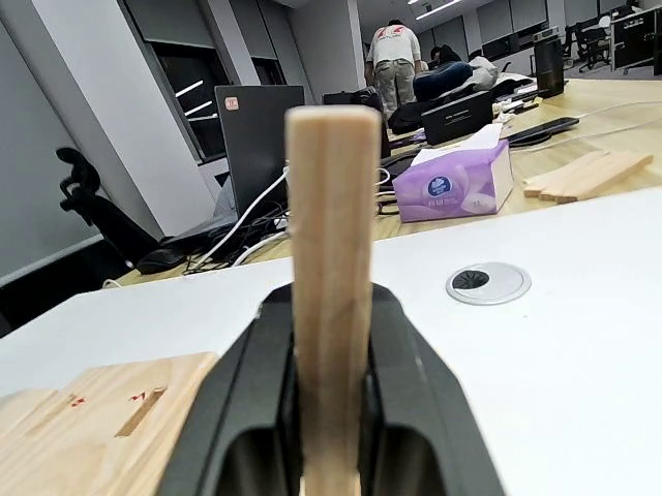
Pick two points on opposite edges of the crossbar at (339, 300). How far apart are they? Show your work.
True span ≈ 1.5 cm
Opposite edges: (293, 300), (370, 300)
Span in the image = 370 − 293 = 77 px
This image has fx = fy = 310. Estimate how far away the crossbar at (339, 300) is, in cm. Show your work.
Distance = focal length × true span ÷ span in the image = 310 × 1.5 ÷ 77 = 6.0 cm
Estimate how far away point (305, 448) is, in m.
0.071
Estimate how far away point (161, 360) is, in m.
0.244
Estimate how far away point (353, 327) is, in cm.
6.1
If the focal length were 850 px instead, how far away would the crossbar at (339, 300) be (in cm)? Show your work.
Distance = focal length × true span ÷ span in the image = 850 × 1.5 ÷ 77 = 16.6 cm
